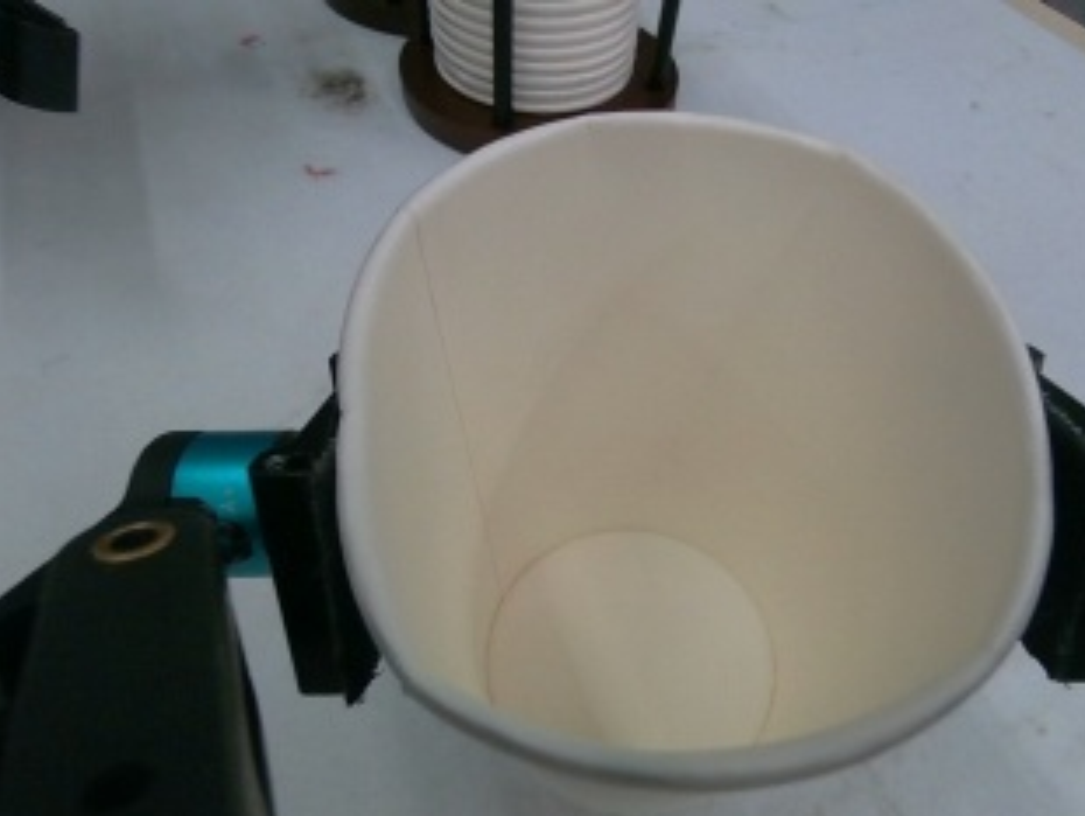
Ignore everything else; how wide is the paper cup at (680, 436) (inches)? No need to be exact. 3 inches
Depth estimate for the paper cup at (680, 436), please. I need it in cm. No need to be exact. 14 centimeters
